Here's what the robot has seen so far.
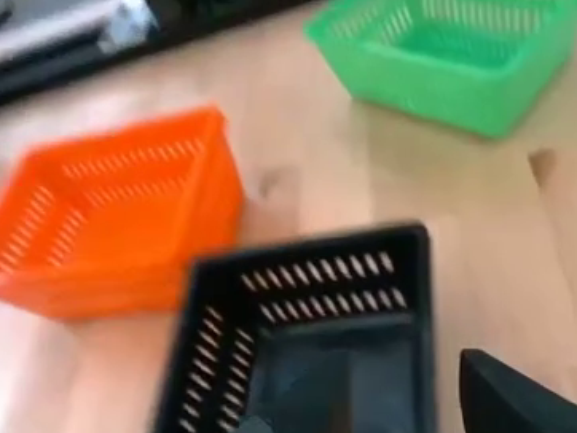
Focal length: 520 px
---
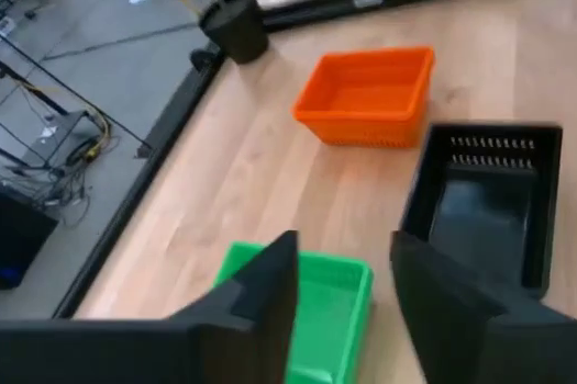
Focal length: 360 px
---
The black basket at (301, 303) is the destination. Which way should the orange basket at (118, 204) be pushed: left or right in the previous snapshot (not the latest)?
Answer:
Right.
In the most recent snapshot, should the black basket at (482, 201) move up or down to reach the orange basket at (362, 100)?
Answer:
Up.
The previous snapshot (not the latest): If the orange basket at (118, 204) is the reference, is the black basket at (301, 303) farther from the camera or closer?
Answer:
Closer.
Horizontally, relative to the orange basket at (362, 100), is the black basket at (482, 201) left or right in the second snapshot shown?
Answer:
Right.
